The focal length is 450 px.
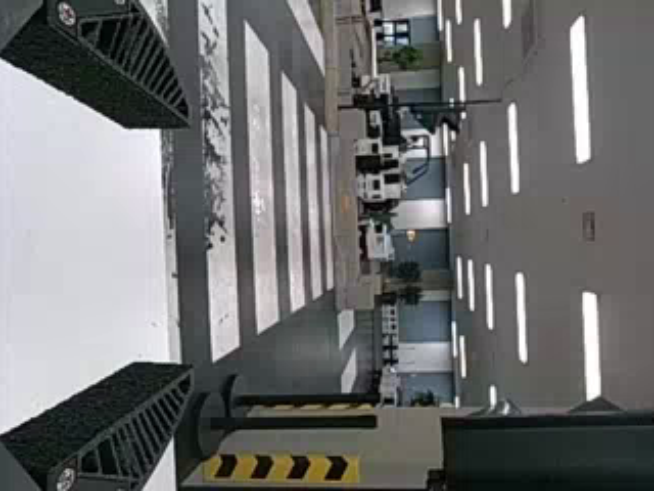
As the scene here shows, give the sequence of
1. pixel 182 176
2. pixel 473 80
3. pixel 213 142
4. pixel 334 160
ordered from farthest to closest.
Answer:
pixel 473 80
pixel 334 160
pixel 213 142
pixel 182 176

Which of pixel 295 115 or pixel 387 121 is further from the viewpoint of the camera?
pixel 387 121

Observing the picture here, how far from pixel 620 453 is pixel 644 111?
244.4 centimetres

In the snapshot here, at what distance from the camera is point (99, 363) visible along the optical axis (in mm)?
474

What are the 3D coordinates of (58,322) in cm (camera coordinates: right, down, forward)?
(-24.7, 7.1, 42.4)

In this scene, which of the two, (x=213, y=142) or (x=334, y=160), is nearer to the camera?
(x=213, y=142)

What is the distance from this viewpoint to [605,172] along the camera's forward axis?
3402mm

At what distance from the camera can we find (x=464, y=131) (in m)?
10.16

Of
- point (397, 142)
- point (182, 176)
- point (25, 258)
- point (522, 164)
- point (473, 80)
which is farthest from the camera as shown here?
point (397, 142)

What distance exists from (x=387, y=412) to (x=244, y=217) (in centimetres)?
156.7

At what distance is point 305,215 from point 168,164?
9.124 feet

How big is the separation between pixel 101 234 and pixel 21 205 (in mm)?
101

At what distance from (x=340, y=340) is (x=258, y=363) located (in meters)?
3.77

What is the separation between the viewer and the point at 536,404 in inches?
216.94

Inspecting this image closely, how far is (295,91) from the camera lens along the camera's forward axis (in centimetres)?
462.3

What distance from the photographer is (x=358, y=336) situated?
30.409 feet

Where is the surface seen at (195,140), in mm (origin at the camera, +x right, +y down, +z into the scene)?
(-686, -553, 2373)

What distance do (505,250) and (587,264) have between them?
319.3cm

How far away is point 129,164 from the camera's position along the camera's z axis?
21.21 inches

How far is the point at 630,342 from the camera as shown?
310.2 cm

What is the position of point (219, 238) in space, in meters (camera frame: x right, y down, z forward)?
(-0.619, -0.042, 2.635)

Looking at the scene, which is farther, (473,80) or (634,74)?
(473,80)

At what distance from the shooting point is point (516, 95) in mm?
5917
